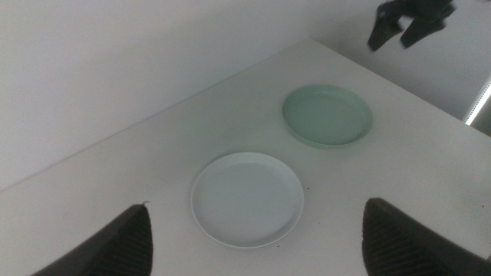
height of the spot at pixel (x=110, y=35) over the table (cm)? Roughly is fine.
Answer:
about 22 cm
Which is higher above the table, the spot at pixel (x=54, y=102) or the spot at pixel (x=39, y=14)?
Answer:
the spot at pixel (x=39, y=14)
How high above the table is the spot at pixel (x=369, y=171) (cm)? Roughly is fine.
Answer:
about 0 cm
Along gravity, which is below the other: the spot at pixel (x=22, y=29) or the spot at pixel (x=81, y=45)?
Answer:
the spot at pixel (x=81, y=45)
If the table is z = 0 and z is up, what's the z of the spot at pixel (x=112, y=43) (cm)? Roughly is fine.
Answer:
about 20 cm
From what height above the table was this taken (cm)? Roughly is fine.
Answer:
about 52 cm
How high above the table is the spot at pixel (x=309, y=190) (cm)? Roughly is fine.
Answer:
about 0 cm
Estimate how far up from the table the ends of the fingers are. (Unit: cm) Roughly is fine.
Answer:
about 41 cm
